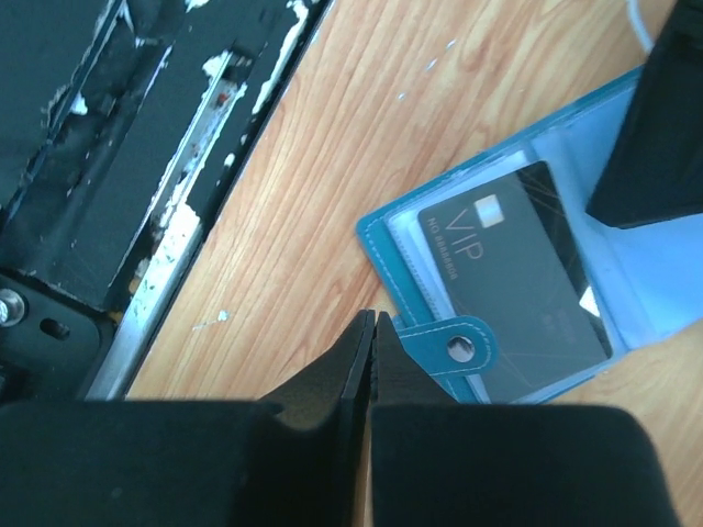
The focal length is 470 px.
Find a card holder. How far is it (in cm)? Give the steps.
Location: (668, 269)
Endpoints: (516, 134), (630, 349)
Size in pixels = √((630 − 516)² + (349 − 134)²) = 243 px
Physical size ≈ 9.8 cm
Depth = focal length × physical size / size in pixels = 470 × 9.8 / 243 = 19.0 cm
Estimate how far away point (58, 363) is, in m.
0.181
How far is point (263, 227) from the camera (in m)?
0.184
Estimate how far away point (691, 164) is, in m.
0.143
